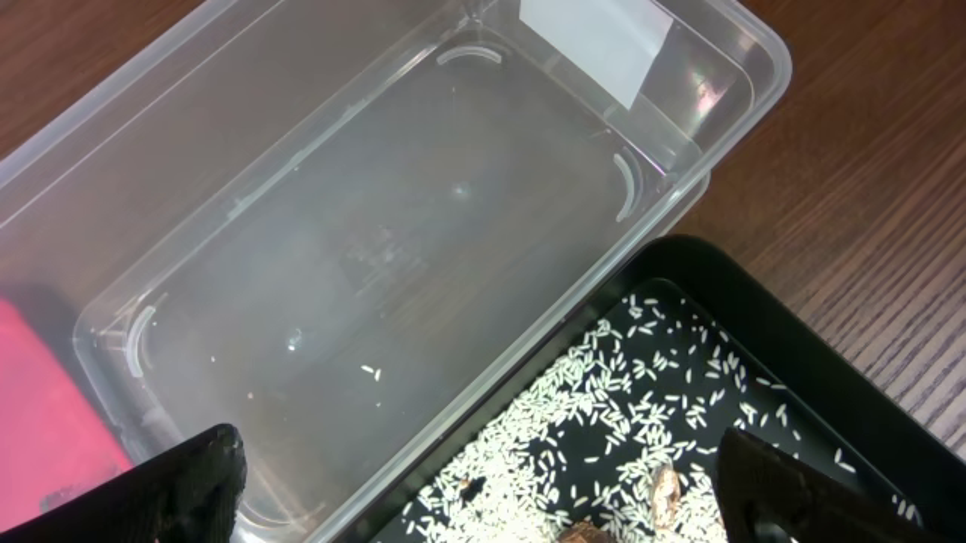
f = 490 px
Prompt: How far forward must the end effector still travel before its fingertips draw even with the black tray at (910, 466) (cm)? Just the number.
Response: 8.1

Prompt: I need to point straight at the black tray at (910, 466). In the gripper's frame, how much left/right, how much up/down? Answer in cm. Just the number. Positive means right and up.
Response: +18.1, -8.9

